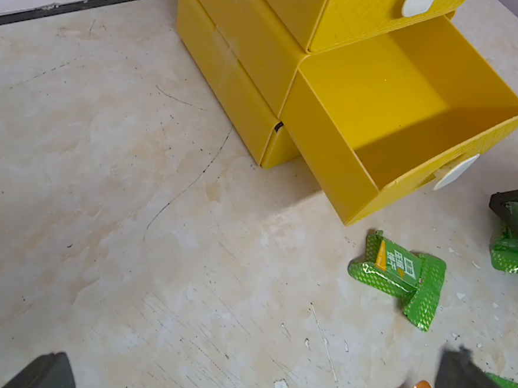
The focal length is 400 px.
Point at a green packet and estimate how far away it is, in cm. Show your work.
Position in the image: (407, 275)
Edge pixels: (365, 254), (439, 299)
Size in pixels = √((439 - 365)² + (299 - 254)²) = 87 px
Actual size ≈ 7.6 cm
Distance from the camera = focal length × actual size / size in pixels = 400 × 7.6 / 87 = 34.9 cm
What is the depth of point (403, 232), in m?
0.405
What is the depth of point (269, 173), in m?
0.408
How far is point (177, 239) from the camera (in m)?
0.351
